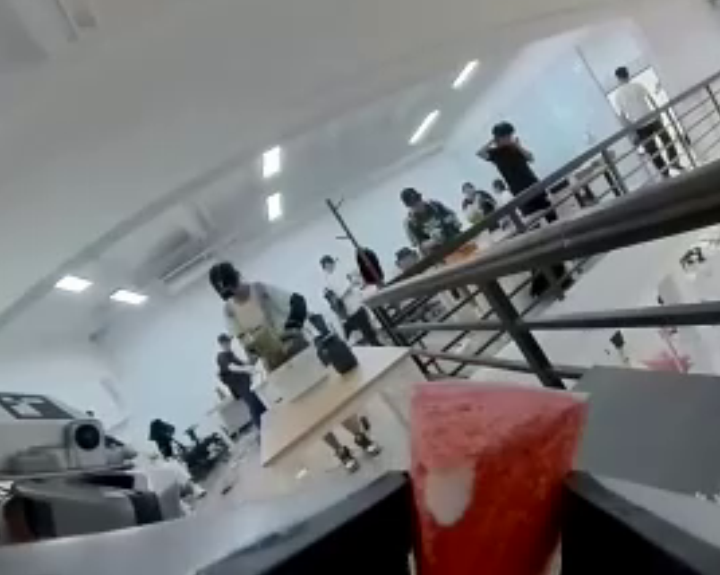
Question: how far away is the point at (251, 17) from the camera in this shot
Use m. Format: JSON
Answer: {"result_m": 2.510}

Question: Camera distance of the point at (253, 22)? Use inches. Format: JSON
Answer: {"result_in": 98.9}

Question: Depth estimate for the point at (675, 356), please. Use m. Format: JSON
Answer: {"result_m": 3.236}

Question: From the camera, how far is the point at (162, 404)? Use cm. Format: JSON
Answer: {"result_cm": 682.0}

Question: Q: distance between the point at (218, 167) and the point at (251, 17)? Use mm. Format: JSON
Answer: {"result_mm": 1061}

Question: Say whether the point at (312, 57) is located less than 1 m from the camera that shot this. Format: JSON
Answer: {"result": false}

